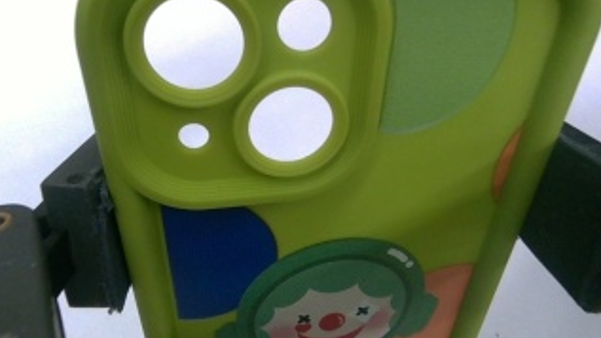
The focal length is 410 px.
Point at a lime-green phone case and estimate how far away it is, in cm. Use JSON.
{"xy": [412, 177], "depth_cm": 6.9}
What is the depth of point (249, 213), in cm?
6.9
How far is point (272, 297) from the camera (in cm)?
8.0
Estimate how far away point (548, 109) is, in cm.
6.7
